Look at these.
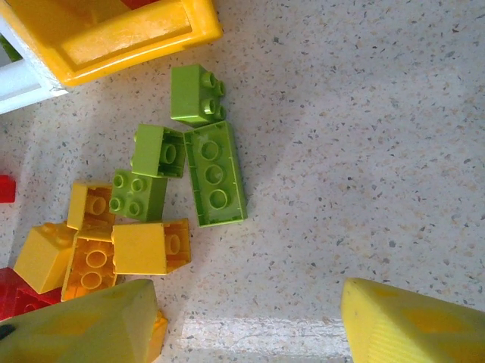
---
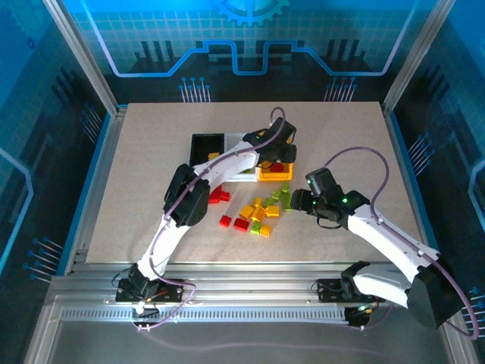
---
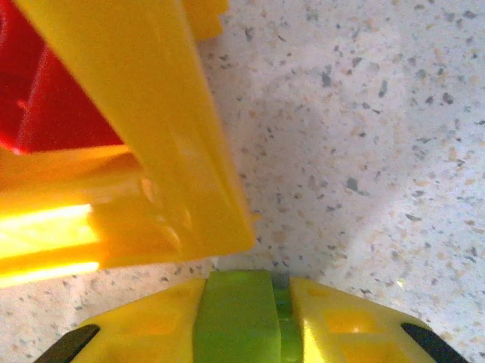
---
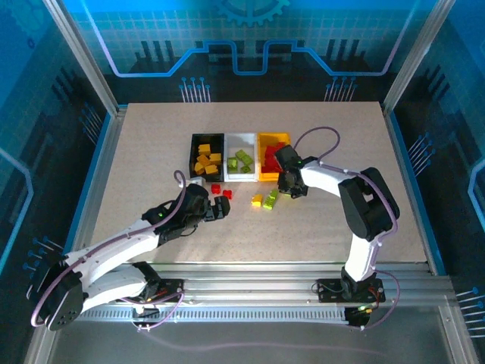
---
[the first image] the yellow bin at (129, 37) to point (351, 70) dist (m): 0.136
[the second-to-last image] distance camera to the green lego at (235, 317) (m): 0.072
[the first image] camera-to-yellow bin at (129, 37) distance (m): 0.180
